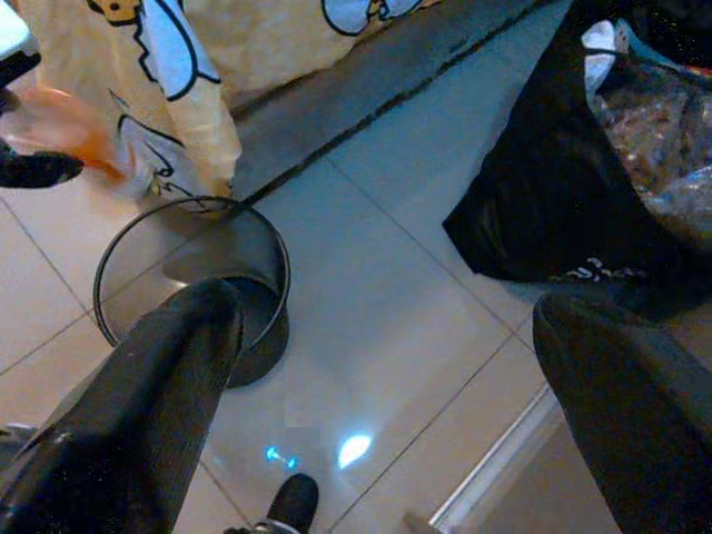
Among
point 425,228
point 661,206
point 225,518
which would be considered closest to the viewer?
point 661,206

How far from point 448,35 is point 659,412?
959 mm

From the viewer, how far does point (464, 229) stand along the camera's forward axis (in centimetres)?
84.7

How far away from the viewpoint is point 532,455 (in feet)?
2.25

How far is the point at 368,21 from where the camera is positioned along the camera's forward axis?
1.981ft

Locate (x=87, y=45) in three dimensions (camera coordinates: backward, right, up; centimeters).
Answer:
(-49.4, -29.2, 23.8)

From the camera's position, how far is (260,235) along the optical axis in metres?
0.64

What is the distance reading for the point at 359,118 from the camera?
88.7 centimetres

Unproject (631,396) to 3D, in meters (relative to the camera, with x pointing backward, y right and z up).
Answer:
(-0.071, 0.043, -0.021)

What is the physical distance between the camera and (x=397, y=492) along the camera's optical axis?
27.00 inches

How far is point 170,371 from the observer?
66 millimetres

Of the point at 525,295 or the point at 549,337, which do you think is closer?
the point at 549,337

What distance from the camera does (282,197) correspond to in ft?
2.93

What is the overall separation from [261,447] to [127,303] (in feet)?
0.97

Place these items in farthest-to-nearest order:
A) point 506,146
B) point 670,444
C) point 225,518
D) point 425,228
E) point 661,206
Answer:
point 425,228, point 506,146, point 225,518, point 661,206, point 670,444

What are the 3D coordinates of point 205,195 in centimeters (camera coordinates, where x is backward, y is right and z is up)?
(-59.1, -19.6, 8.9)

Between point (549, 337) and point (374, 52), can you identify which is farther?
point (374, 52)

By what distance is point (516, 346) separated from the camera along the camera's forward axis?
794mm

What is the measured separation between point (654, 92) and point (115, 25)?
698 mm

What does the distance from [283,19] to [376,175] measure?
44.1 cm

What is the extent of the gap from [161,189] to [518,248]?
0.57m

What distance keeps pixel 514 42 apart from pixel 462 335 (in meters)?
0.74

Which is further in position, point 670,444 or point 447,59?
point 447,59
